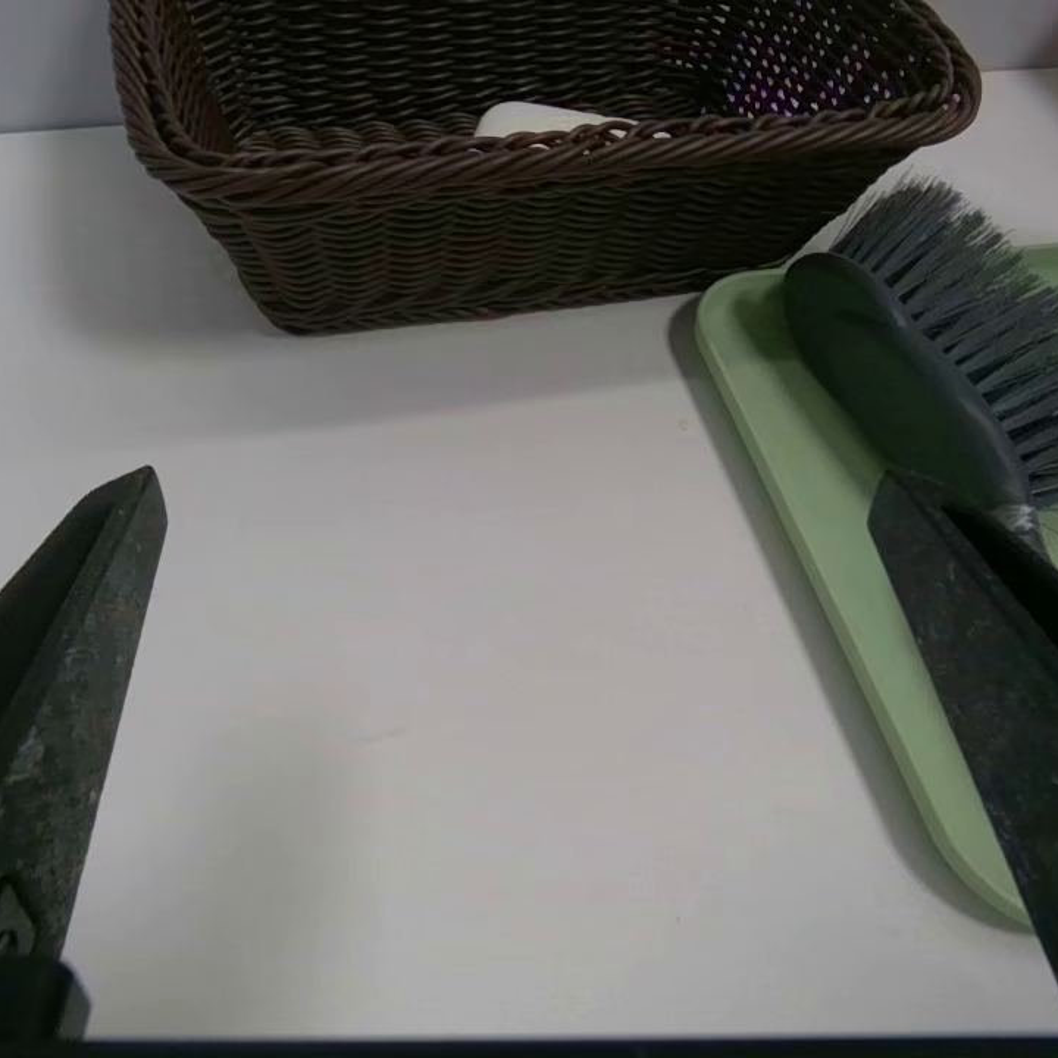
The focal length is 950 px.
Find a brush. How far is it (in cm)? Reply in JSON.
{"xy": [973, 369], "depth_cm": 31.6}
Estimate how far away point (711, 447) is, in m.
0.35
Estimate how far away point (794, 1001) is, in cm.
24.4
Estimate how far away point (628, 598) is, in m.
0.31
